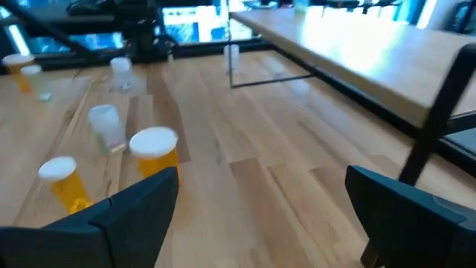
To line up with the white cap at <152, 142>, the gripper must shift left.
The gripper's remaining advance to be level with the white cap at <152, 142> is 4.9 inches.
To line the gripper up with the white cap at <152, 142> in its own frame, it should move 3.9 inches left and 1.4 inches down.
